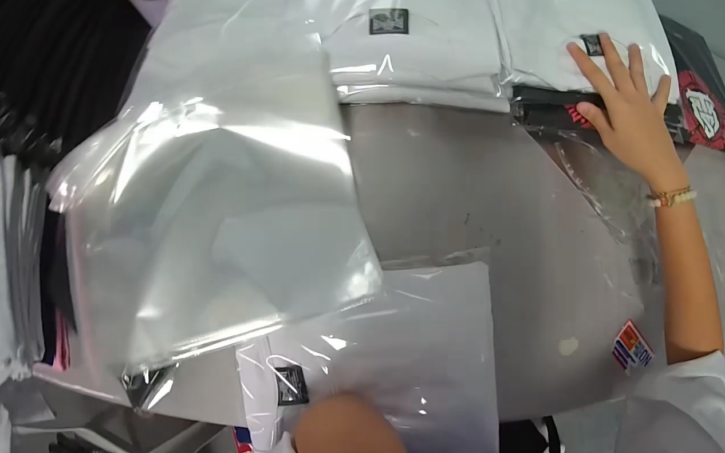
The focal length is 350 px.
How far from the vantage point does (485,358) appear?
31.1cm

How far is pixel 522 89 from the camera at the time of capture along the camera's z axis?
1.065 ft

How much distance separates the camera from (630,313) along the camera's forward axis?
12.57 inches

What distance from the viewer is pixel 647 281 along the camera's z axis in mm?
319

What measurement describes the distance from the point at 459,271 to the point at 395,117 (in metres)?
0.183

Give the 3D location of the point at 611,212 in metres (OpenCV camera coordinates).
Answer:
(0.292, -0.024, 0.342)

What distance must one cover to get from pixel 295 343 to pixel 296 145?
0.622 feet

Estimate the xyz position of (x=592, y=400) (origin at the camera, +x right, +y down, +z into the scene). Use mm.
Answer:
(265, 203, 310)

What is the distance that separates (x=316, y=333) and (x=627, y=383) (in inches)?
14.61

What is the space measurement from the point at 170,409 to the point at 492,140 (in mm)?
494

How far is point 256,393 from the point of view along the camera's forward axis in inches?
12.32

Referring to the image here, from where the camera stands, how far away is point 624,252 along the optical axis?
33.1cm

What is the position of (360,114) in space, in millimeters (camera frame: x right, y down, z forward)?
(-5, -125, 383)

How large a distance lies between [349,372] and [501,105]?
0.306 m

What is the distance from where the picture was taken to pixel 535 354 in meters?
0.328

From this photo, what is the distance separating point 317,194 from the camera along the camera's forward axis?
0.341 m

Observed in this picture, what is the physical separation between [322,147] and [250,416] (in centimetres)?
28.0

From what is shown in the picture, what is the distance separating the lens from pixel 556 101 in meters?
0.319
